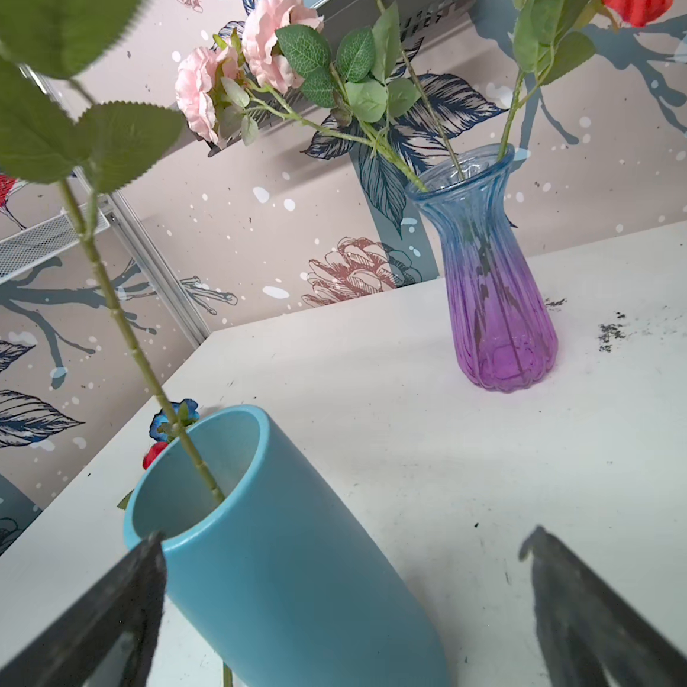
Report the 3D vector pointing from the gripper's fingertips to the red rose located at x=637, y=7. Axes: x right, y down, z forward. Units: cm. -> (18.6, -24.2, 16.2)
